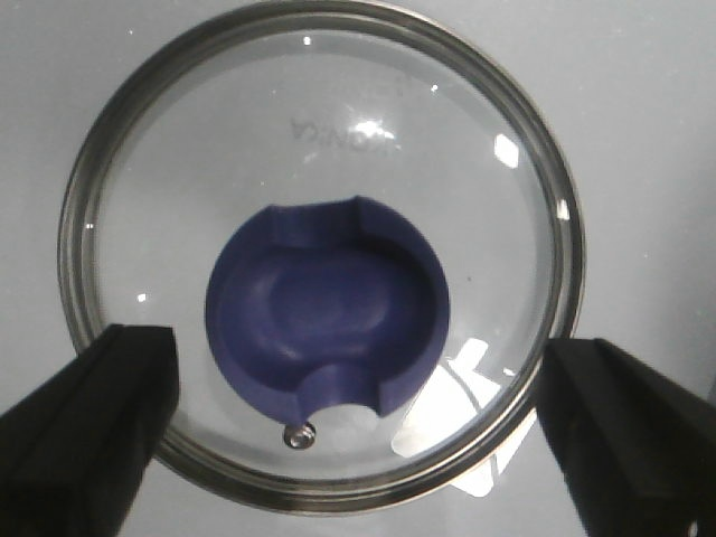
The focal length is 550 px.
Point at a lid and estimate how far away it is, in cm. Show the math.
Location: (286, 105)
Edges: (169, 45), (479, 459)
Size in the image = sqrt((479 - 169)^2 + (459 - 45)^2) = 517 px
Physical size: about 17.6 cm
Depth = focal length * physical size / size in the image = 550 * 17.6 / 517 = 18.7 cm
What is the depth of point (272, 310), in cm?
14.3
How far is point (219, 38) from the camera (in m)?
0.180
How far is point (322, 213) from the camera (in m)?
0.137
